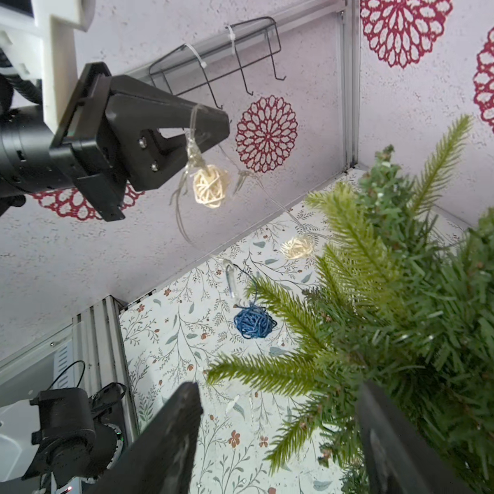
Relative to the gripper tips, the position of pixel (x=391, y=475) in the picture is lower.
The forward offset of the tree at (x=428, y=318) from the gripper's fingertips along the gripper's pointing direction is 5.4 centimeters.
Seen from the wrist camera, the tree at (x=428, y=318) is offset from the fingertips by 8.0 centimeters to the right.
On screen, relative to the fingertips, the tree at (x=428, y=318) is higher.
